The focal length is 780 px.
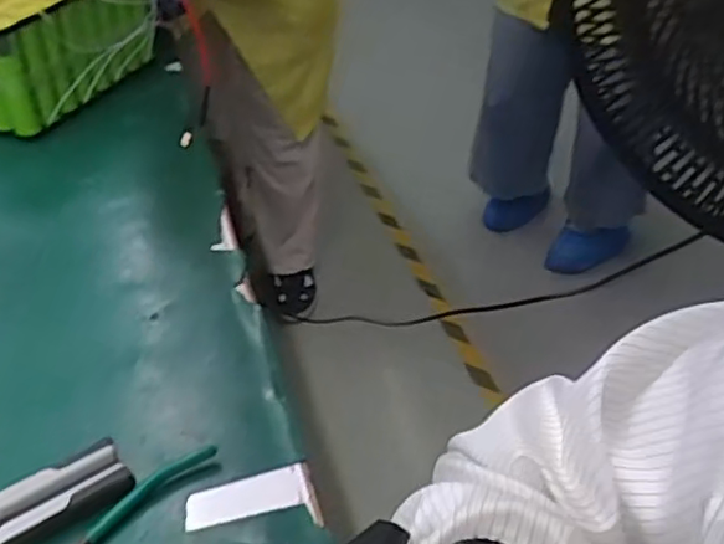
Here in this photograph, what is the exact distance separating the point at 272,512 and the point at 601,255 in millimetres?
1478

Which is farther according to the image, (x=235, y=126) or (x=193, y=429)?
(x=235, y=126)

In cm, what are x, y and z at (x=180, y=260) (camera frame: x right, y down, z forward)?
(-17.4, -1.1, 73.8)

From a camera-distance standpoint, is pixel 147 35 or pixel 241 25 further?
pixel 241 25

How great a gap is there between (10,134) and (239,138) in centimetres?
70.9

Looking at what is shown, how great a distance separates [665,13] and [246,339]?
40.5 cm

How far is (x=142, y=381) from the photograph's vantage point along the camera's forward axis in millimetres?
637

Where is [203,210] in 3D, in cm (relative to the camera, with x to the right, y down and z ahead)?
(-16.6, -6.4, 80.3)

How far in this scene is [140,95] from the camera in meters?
1.037

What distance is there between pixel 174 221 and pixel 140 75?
0.352 meters

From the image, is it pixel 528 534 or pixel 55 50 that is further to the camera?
pixel 55 50

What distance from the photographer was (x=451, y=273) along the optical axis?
188.1 cm

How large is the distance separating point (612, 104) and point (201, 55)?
674 mm

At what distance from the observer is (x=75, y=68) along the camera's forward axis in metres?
0.957

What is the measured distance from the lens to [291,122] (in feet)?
5.159

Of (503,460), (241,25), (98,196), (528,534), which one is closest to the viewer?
(528,534)

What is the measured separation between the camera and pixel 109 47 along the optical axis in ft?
3.189

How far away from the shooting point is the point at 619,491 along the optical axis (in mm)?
340

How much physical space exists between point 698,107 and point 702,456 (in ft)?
1.345

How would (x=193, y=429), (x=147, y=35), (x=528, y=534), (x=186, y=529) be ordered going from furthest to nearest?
(x=147, y=35) > (x=193, y=429) > (x=186, y=529) > (x=528, y=534)

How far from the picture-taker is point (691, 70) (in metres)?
0.612

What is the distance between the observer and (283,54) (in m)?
1.489

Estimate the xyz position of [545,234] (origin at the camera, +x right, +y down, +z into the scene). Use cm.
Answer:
(47.1, -9.7, 202.7)
